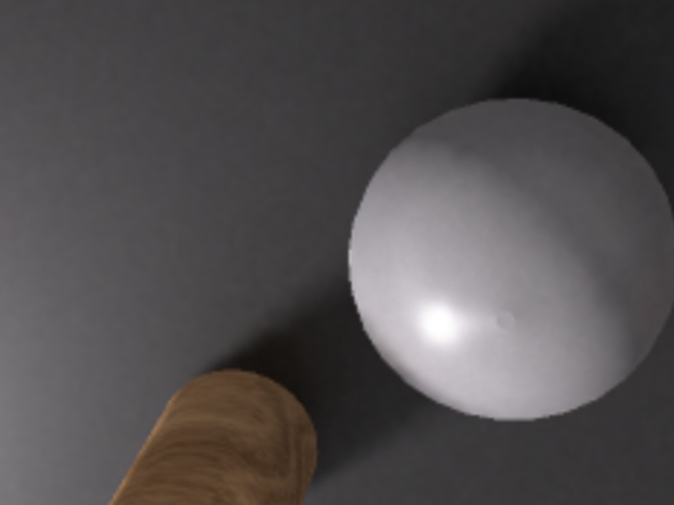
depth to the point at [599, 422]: 0.27 m.
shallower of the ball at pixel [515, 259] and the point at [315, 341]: The ball at pixel [515, 259].
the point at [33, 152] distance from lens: 0.27 m.
